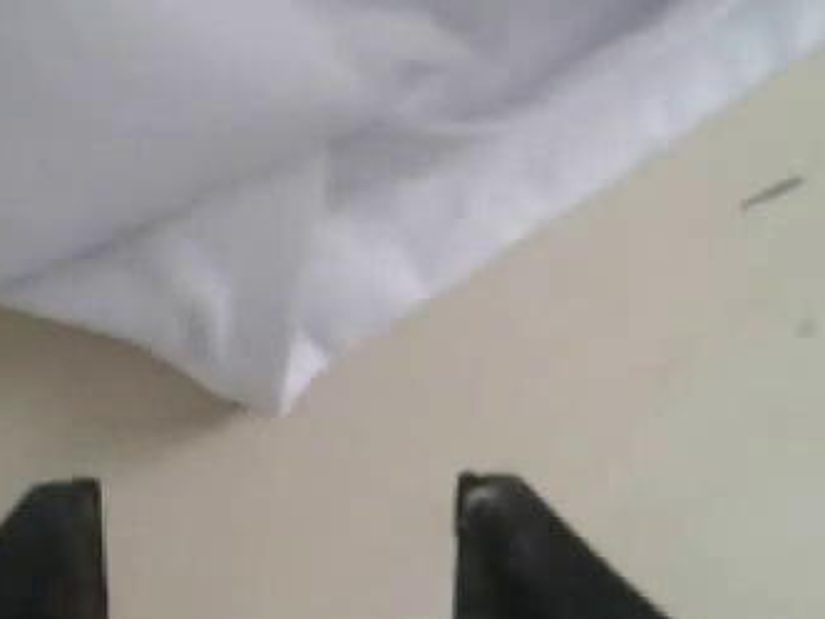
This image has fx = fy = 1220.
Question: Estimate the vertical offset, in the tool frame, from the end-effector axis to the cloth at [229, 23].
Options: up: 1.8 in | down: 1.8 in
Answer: up: 1.8 in

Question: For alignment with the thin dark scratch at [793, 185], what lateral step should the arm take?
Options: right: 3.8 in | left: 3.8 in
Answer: right: 3.8 in

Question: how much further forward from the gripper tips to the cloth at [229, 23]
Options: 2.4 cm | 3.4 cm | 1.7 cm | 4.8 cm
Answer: 4.8 cm

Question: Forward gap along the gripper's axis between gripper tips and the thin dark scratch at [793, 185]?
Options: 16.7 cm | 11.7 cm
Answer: 11.7 cm

